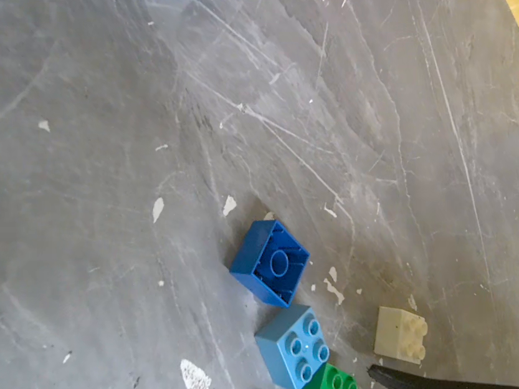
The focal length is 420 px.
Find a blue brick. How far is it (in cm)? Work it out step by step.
Location: (296, 352)
Edge pixels: (265, 361), (323, 337)
Span in the image = sqrt((323 - 265)**2 + (361 - 337)**2) = 63 px
True span ~ 3.6 cm
Distance = focal length * true span / span in the image = 420 * 3.6 / 63 = 24.0 cm
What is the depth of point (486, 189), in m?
0.444
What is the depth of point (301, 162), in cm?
26.6
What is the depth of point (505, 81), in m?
0.498
